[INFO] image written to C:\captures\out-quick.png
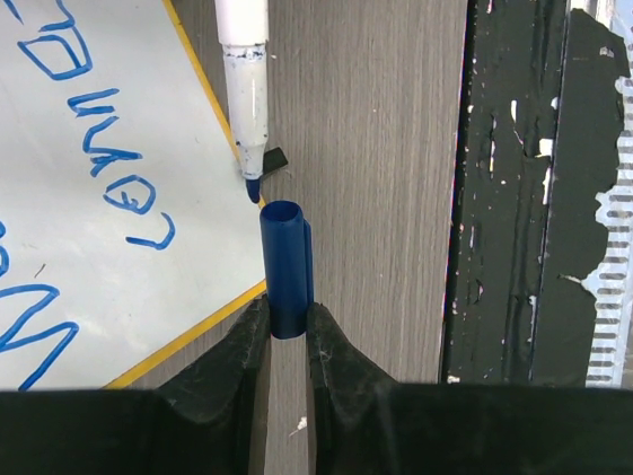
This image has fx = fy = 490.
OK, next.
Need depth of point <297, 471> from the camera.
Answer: 38 cm
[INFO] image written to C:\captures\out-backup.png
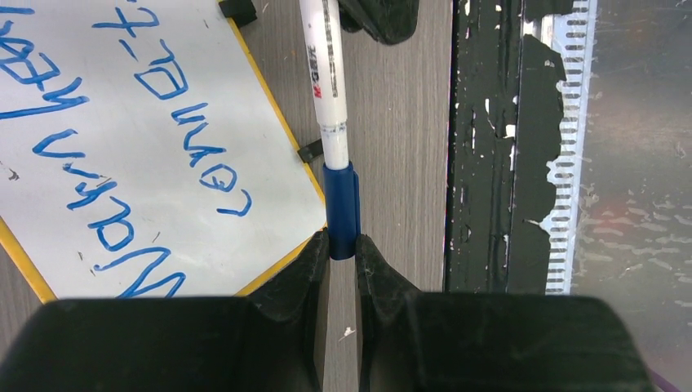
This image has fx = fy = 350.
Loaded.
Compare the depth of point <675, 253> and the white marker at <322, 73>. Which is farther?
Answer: point <675, 253>
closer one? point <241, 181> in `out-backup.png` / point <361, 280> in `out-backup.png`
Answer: point <361, 280> in `out-backup.png`
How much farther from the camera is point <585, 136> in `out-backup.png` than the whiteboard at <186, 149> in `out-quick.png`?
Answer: 5 cm
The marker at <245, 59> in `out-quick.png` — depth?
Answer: 9 cm
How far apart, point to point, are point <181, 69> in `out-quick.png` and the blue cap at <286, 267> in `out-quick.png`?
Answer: 22 cm
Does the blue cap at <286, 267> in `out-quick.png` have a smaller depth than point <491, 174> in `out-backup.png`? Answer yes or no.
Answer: yes
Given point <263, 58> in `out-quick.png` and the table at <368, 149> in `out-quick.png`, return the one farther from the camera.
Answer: the table at <368, 149> in `out-quick.png`
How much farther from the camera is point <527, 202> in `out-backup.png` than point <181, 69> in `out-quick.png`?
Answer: 5 cm
